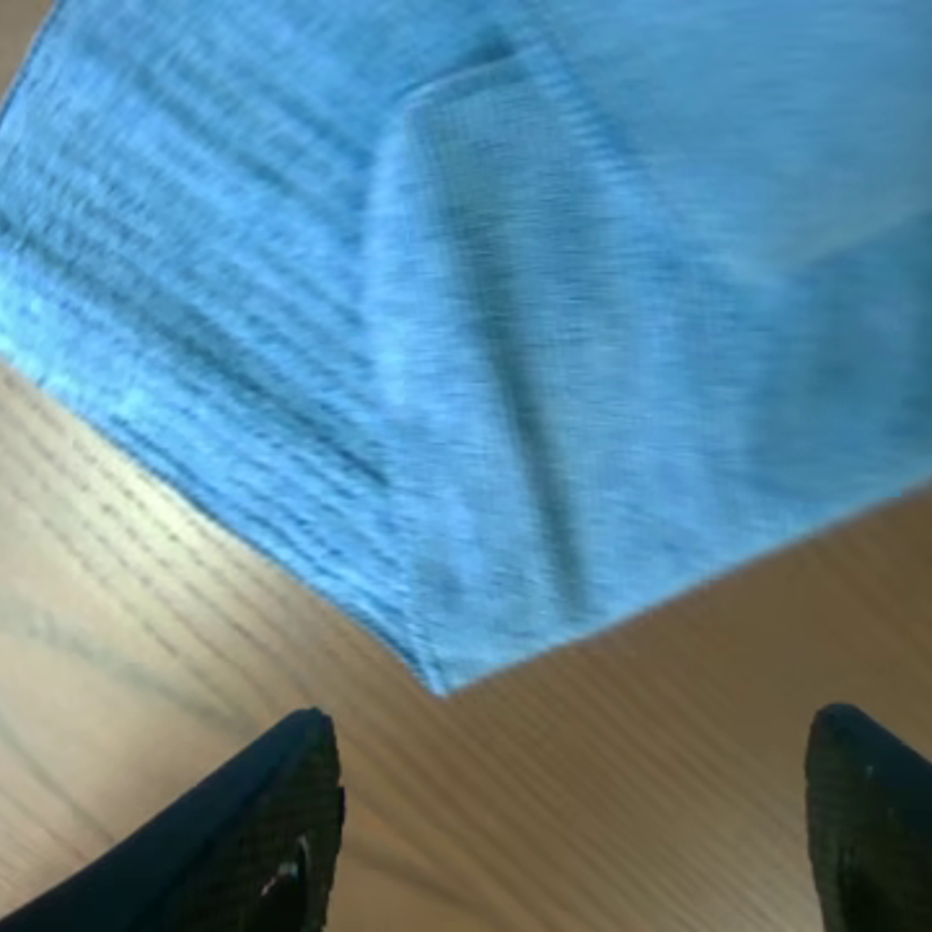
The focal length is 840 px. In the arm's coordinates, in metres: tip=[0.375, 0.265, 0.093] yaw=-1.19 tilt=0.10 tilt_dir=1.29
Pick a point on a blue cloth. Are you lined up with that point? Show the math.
Blue cloth: at (544, 288)
Spot straight below the gripper: (598, 468)
Gap right in the image ≈ -0.011 m
Gap up in the image ≈ 0.039 m
Image right, in the arm's axes = (cos(yaw), sin(yaw)) = (cos(-1.19), sin(-1.19)) = (0.372, -0.928)
Image up, in the arm's axes = (-sin(yaw), cos(yaw)) = (0.928, 0.372)
Move = gap right · image right + gap up · image up = -0.011 · (0.372, -0.928) + 0.039 · (0.928, 0.372) = (0.032, 0.025) m
Target = tip + move = (0.375, 0.265) + (0.032, 0.025) = (0.407, 0.290) m
Distance to move = √(0.032² + 0.025²) = 0.041 m
Lined up (within 0.02 m)? 0.041 ≥ 0.02, so no
